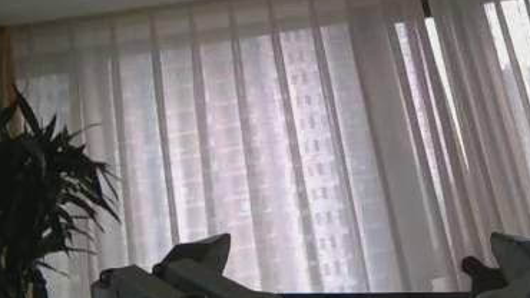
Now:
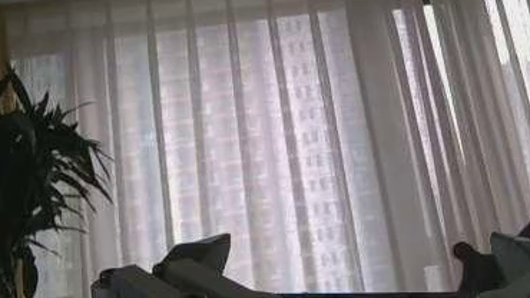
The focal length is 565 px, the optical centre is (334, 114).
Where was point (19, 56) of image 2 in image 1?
[24, 77]
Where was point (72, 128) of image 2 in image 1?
[79, 149]
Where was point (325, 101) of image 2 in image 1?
[328, 110]
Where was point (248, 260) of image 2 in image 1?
[254, 269]
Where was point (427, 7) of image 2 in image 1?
[428, 20]
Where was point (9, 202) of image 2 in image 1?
[19, 226]
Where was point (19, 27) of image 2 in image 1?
[24, 48]
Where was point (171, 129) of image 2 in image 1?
[174, 141]
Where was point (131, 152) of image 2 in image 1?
[134, 164]
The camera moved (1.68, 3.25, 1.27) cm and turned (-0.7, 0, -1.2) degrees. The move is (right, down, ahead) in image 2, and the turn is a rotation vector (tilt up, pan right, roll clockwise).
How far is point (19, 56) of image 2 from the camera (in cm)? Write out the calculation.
In image 1: (24, 77)
Lens distortion: small
With the camera's turn undone = (24, 77) rotated by (0.7, 0, 1.2) degrees = (25, 64)
Parallax in y = 64 - 56 = 8 px, too small to triangulate
Estimated depth: about 256.7 cm
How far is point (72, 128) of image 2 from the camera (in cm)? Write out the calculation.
In image 1: (79, 149)
Lens distortion: small
With the camera's turn undone = (79, 149) rotated by (0.7, 0, 1.2) degrees = (79, 137)
Parallax in y = 137 - 128 = 9 px, too small to triangulate
Estimated depth: about 190.1 cm
